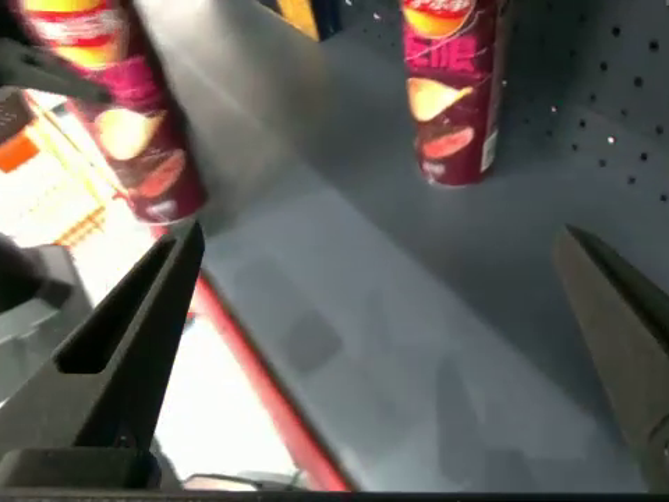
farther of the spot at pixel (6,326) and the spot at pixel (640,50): The spot at pixel (6,326).
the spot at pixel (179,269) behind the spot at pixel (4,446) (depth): 41 mm.
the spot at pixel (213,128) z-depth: 490 mm.
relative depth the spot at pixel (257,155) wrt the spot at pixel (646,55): 190 mm.
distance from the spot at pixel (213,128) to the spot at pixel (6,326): 345 mm.
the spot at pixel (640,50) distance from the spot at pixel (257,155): 323 mm.
